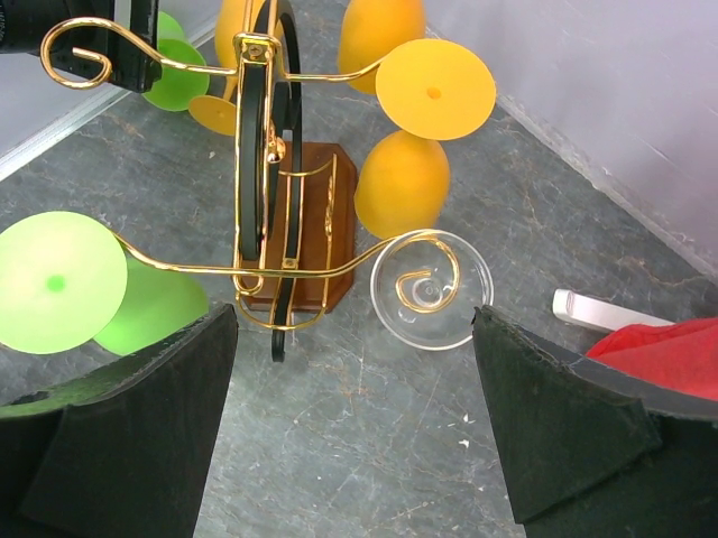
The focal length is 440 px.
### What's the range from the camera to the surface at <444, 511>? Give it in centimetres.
43.9 cm

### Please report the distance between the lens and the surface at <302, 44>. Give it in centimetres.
60.8 cm

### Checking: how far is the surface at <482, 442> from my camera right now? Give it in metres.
0.460 m

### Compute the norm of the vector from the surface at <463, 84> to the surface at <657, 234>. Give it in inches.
15.9 in

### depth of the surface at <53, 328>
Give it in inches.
8.8 in

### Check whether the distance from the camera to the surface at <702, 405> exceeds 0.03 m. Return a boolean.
True

